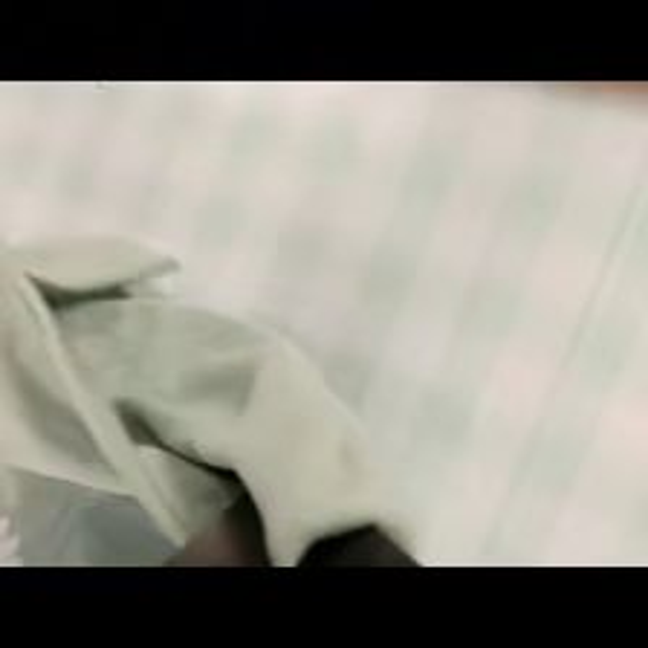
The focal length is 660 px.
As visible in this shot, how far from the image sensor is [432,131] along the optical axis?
487 mm

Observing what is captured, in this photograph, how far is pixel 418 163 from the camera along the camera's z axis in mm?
492

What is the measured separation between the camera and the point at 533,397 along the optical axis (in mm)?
447

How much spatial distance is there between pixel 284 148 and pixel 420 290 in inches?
6.34

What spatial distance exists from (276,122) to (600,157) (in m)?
0.241

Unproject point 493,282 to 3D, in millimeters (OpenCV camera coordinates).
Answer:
(149, -55, 467)

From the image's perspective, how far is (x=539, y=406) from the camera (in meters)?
0.445

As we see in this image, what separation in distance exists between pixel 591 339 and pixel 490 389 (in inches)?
2.85

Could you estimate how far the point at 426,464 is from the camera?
0.465 meters

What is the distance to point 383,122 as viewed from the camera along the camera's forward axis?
50.3cm

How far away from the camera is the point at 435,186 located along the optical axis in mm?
486

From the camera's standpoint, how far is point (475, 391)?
1.508ft

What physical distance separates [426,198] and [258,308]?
5.93 inches

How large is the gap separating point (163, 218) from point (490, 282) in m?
0.269

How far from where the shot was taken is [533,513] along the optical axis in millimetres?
439

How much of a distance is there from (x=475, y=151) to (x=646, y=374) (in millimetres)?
191

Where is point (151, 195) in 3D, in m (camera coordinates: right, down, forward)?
(-0.109, -0.139, 0.561)

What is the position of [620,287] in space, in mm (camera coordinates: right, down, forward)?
(222, -47, 435)
